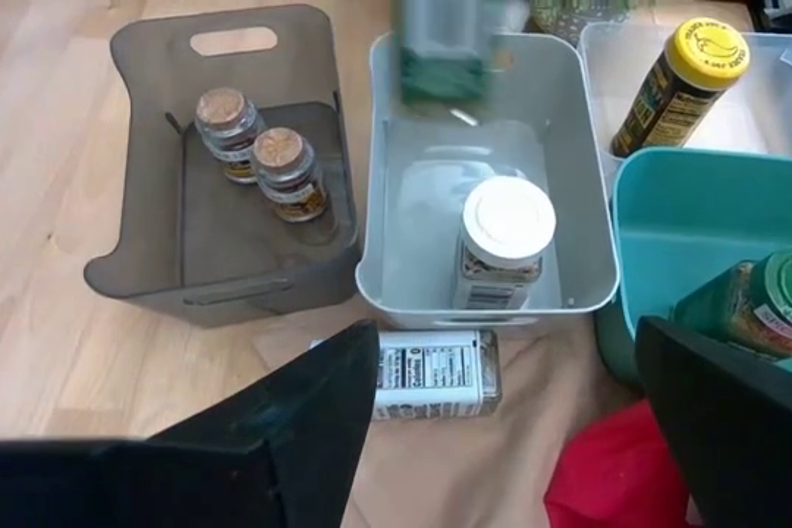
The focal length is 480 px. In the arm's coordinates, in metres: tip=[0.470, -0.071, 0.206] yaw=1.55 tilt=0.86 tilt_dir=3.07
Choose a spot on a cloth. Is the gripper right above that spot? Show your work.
Cloth: pixel (453, 474)
Going straight down, the gripper lands at: (454, 453)
Error right in the picture: about -0.001 m
Error up in the picture: about -0.011 m
Picture right, in the arm's axes = (cos(yaw), sin(yaw)) = (cos(1.55), sin(1.55)) = (0.021, 1.000)
Picture up, in the arm's axes = (-sin(yaw), cos(yaw)) = (-1.000, 0.021)
Move = error right * picture right + error up * picture up = -0.001 * (0.021, 1.000) + (-0.011) * (-1.000, 0.021) = (0.011, -0.001) m
Target = tip + move = (0.470, -0.071) + (0.011, -0.001) = (0.481, -0.072) m
Length of the move = sqrt(0.011^2 + (-0.001)^2) = 0.011 m
Lined up (within 0.02 m)? 0.011 < 0.02, so yes
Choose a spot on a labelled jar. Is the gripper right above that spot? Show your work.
Labelled jar: pixel (229, 122)
Going straight down, the gripper lands at: (454, 453)
Error right in the picture: about -0.148 m
Error up in the picture: about 0.186 m
Picture right, in the arm's axes = (cos(yaw), sin(yaw)) = (cos(1.55), sin(1.55)) = (0.021, 1.000)
Picture up, in the arm's axes = (-sin(yaw), cos(yaw)) = (-1.000, 0.021)
Move = error right * picture right + error up * picture up = -0.148 * (0.021, 1.000) + 0.186 * (-1.000, 0.021) = (-0.189, -0.144) m
Target = tip + move = (0.470, -0.071) + (-0.189, -0.144) = (0.281, -0.215) m
Length of the move = sqrt((-0.189)^2 + (-0.144)^2) = 0.238 m
Lined up (within 0.02 m)? 0.238 >= 0.02, so no
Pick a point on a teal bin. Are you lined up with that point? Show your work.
Teal bin: pixel (712, 207)
Going straight down, the gripper lands at: (454, 453)
Error right in the picture: about 0.180 m
Error up in the picture: about 0.160 m
Picture right, in the arm's axes = (cos(yaw), sin(yaw)) = (cos(1.55), sin(1.55)) = (0.021, 1.000)
Picture up, in the arm's axes = (-sin(yaw), cos(yaw)) = (-1.000, 0.021)
Move = error right * picture right + error up * picture up = 0.180 * (0.021, 1.000) + 0.160 * (-1.000, 0.021) = (-0.156, 0.183) m
Target = tip + move = (0.470, -0.071) + (-0.156, 0.183) = (0.314, 0.112) m
Length of the move = sqrt((-0.156)^2 + 0.183^2) = 0.240 m
Lined up (within 0.02 m)? 0.240 >= 0.02, so no
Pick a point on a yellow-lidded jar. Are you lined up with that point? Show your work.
Yellow-lidded jar: pixel (701, 65)
Going straight down, the gripper lands at: (454, 453)
Error right in the picture: about 0.141 m
Error up in the picture: about 0.205 m
Picture right, in the arm's axes = (cos(yaw), sin(yaw)) = (cos(1.55), sin(1.55)) = (0.021, 1.000)
Picture up, in the arm's axes = (-sin(yaw), cos(yaw)) = (-1.000, 0.021)
Move = error right * picture right + error up * picture up = 0.141 * (0.021, 1.000) + 0.205 * (-1.000, 0.021) = (-0.202, 0.145) m
Target = tip + move = (0.470, -0.071) + (-0.202, 0.145) = (0.268, 0.074) m
Length of the move = sqrt((-0.202)^2 + 0.145^2) = 0.249 m
Lined up (within 0.02 m)? 0.249 >= 0.02, so no
